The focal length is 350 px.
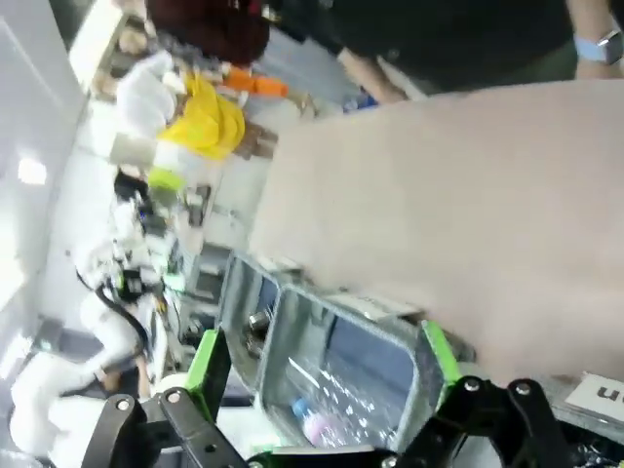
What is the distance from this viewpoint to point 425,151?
1.586 ft

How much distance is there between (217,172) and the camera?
2153 mm

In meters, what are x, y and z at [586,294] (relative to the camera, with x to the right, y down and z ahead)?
(0.254, 0.049, 0.256)

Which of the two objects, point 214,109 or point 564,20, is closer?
point 564,20

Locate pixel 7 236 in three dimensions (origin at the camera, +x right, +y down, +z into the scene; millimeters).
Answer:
(-3082, -54, 2615)

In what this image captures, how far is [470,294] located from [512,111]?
0.229 m

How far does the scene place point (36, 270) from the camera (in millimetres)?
3884

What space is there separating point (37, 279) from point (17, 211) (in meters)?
1.705

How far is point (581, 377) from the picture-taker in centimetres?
23.8

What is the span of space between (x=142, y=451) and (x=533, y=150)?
423mm

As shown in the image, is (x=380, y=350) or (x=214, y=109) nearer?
(x=380, y=350)

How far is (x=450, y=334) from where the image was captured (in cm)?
38.0

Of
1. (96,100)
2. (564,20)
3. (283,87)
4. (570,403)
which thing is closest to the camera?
(570,403)

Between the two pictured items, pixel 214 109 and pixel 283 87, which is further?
pixel 283 87

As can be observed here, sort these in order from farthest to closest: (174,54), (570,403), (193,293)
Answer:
(193,293)
(174,54)
(570,403)

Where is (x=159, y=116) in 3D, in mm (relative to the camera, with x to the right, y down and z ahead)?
(-973, -795, 2006)

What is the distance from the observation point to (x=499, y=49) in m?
0.377

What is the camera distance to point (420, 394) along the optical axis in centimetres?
29.8

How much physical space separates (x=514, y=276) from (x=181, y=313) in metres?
1.956

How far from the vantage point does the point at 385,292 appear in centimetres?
49.2

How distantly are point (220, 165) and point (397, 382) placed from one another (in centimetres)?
201.5

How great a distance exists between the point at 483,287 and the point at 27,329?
535.0 cm

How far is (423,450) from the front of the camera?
76 millimetres
